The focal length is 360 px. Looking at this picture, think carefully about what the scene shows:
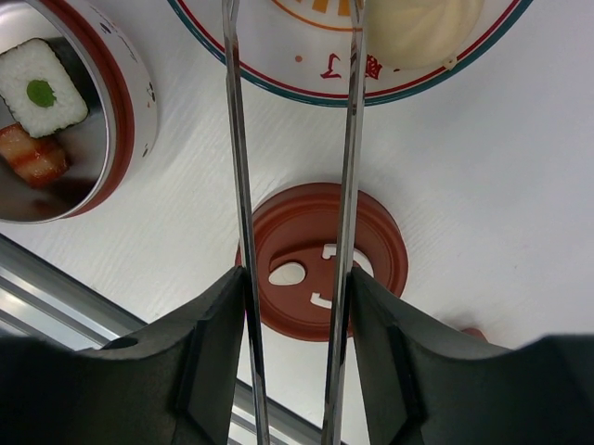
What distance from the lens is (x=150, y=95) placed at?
0.19m

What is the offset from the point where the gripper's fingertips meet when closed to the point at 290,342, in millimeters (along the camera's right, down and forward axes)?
(-6, 72, 137)

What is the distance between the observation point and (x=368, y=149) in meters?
0.22

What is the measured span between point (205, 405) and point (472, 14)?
0.594ft

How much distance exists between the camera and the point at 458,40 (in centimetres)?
16.2

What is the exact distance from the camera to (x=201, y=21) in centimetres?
17.7

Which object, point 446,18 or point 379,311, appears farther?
point 446,18

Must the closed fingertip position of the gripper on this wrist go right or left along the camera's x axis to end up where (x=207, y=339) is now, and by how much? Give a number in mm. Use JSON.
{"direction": "left", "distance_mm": 20}

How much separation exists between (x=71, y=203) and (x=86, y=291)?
9.6 cm

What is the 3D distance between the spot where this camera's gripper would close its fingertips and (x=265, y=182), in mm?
97

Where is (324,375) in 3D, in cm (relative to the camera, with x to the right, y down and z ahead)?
(2.0, 12.3, 30.1)

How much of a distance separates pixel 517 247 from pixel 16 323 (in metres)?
0.38

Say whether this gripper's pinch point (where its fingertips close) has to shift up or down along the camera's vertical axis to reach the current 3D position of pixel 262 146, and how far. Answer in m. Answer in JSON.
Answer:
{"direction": "up", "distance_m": 0.068}

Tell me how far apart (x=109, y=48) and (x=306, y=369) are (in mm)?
257

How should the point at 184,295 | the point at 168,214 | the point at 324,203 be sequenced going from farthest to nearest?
the point at 184,295 > the point at 168,214 > the point at 324,203

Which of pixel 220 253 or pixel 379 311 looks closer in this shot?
pixel 379 311

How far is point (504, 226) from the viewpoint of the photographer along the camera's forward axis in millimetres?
242

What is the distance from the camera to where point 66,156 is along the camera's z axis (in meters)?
0.22

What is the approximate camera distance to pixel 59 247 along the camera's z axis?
0.25 m

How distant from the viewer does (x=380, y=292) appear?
0.363ft

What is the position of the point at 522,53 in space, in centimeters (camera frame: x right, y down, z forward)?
(12.2, -9.5, 19.7)

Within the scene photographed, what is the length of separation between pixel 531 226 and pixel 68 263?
323 mm

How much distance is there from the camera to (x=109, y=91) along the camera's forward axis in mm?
160

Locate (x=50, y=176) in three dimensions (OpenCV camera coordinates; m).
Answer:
(-0.142, -0.028, 0.205)

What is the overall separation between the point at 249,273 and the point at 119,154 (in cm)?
9.0

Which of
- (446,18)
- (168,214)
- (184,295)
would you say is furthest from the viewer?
(184,295)

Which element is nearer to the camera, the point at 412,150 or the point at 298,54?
the point at 298,54
